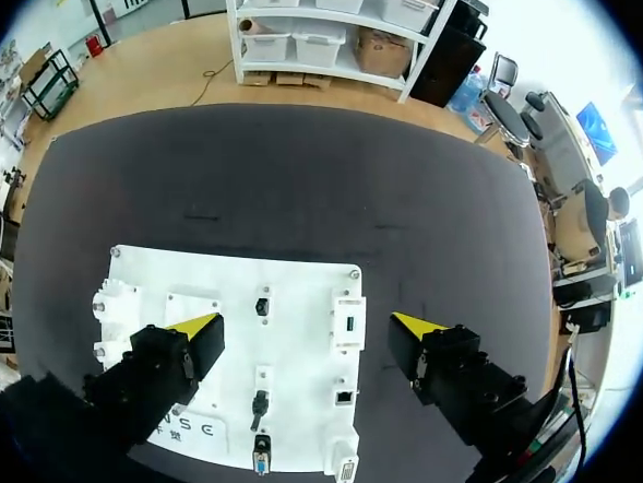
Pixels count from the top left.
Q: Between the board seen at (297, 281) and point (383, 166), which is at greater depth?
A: Point (383, 166) is further away.
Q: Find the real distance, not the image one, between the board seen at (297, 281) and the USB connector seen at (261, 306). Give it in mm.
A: About 45 millimeters apart.
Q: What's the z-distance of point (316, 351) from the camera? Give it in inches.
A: Somewhere near 8.2 inches.
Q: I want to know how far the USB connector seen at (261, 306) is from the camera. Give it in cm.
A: 19.6 centimeters from the camera.
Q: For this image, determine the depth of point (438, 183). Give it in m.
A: 0.292 meters from the camera.
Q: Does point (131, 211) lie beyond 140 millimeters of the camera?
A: yes
